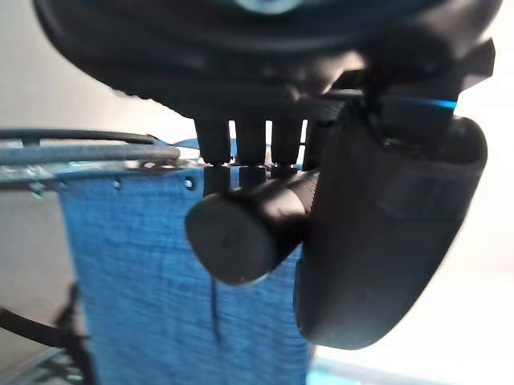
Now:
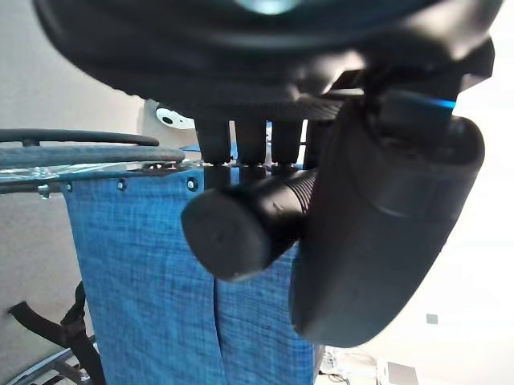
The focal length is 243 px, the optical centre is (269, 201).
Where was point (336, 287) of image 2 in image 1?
on the gripper
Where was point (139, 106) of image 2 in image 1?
hidden
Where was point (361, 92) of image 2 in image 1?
on the gripper
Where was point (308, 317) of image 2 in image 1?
on the gripper
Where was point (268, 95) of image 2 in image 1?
on the gripper
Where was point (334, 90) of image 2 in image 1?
on the gripper
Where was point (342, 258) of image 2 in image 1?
on the gripper
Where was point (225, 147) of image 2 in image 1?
on the gripper
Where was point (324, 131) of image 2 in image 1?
on the gripper
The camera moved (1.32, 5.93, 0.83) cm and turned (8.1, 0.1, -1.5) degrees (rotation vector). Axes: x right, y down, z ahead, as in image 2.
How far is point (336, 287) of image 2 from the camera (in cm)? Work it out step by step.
Match in image 1: it moves with the camera, so can't triangulate
Depth ≈ 6.8 cm
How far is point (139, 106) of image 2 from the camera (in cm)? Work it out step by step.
Match in image 1: hidden, so can't triangulate
Depth ≈ 92.9 cm
